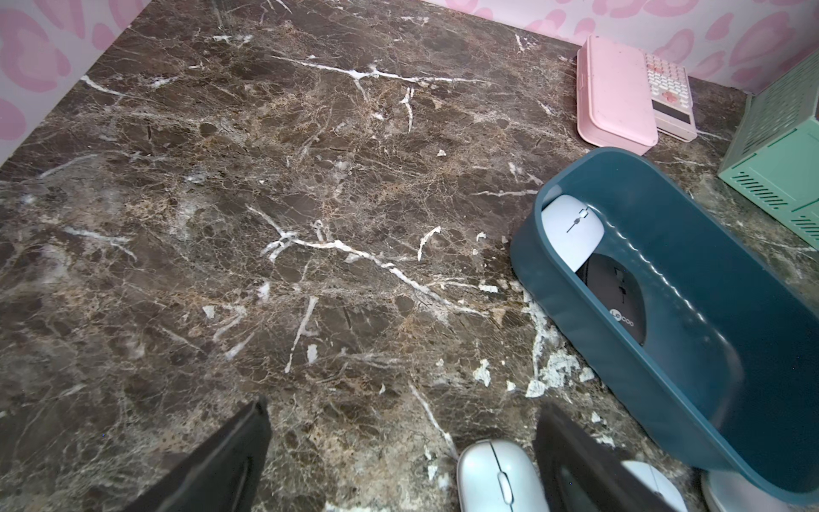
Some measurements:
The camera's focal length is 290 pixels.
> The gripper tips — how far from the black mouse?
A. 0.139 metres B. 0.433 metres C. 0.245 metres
C
